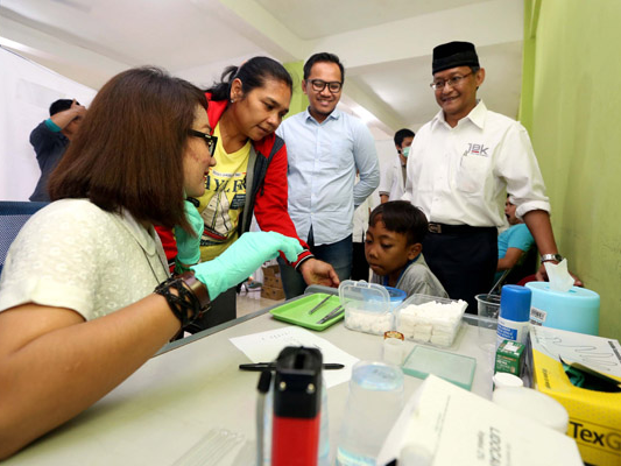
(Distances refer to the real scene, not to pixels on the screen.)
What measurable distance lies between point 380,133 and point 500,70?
4.05 m

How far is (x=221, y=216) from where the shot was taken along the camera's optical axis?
1477 millimetres

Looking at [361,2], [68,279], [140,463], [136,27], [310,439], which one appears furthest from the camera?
[136,27]

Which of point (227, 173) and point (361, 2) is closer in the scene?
point (227, 173)

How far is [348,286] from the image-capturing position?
3.29ft

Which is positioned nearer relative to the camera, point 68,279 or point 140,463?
point 140,463

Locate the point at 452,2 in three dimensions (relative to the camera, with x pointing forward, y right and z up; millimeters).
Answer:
(3343, 1379, 2228)

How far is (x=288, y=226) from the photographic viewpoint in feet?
5.34

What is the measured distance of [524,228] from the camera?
243 cm

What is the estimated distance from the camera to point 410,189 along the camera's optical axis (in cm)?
186

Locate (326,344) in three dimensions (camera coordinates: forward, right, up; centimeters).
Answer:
(84, 4, -27)

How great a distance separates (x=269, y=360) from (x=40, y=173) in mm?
2588

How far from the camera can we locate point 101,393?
1.69 ft

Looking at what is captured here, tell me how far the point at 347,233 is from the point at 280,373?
6.39ft

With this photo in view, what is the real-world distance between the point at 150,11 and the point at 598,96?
4.26 metres

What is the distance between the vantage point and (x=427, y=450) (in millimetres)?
336

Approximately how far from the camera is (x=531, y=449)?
36 centimetres

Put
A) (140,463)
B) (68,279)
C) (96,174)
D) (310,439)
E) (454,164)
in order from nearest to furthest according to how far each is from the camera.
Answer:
(310,439) < (140,463) < (68,279) < (96,174) < (454,164)

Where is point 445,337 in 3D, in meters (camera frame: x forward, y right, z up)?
(0.84, 0.33, -0.25)

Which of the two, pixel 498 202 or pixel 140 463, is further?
pixel 498 202

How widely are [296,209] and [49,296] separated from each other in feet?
5.49

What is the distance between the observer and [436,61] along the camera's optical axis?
161 centimetres

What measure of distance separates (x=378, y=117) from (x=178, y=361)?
6450 mm
